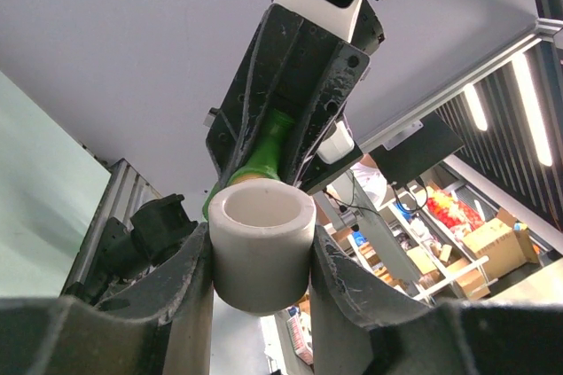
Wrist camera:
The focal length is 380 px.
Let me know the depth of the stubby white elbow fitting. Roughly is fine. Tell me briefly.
130 mm from the camera.

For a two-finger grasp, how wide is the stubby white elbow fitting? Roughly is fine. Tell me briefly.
Roughly 29 mm.

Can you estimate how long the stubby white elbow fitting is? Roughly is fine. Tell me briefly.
Roughly 45 mm.

